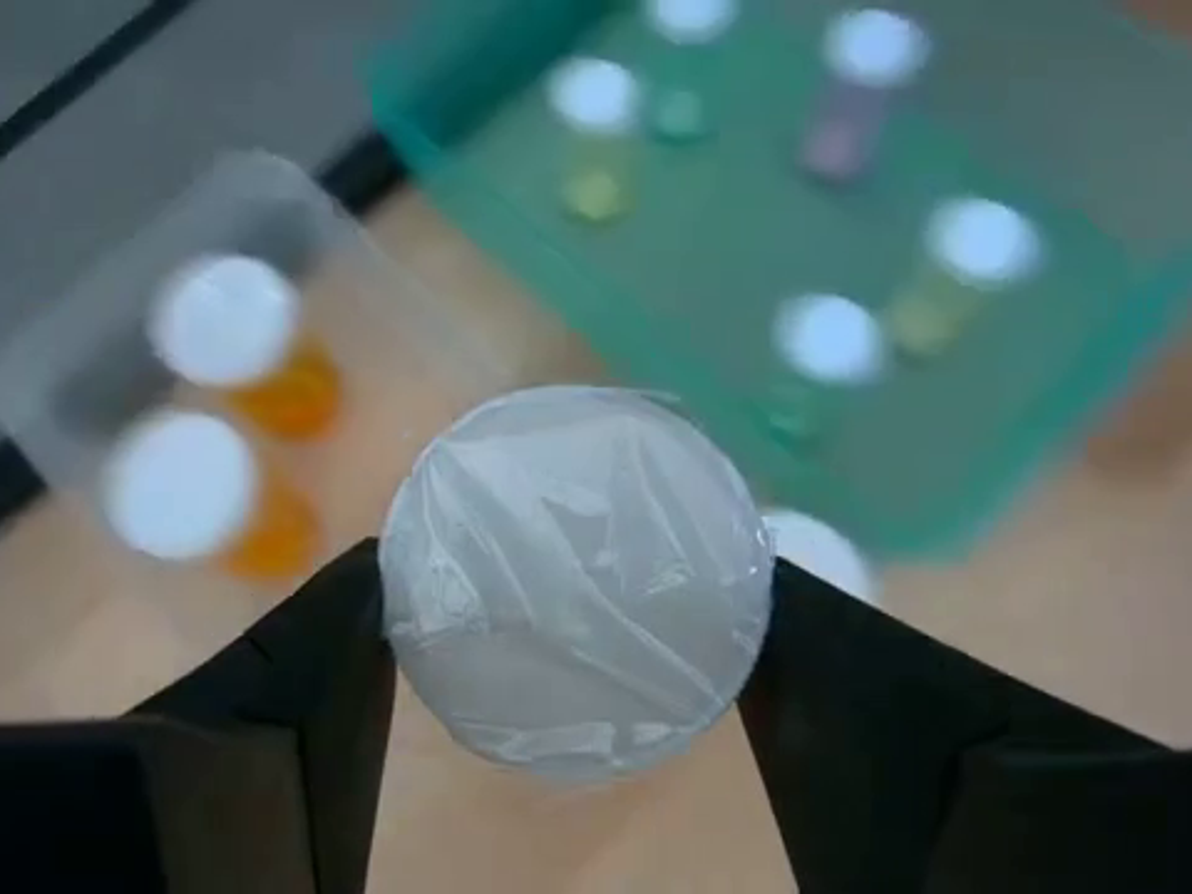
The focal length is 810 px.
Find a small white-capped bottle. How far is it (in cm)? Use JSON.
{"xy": [979, 239], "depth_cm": 25.0}
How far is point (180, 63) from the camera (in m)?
1.090
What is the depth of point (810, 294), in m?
0.317
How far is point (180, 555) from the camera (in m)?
0.233
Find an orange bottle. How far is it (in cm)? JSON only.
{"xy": [229, 336], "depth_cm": 25.2}
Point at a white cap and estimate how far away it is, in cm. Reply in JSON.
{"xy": [180, 495], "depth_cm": 23.6}
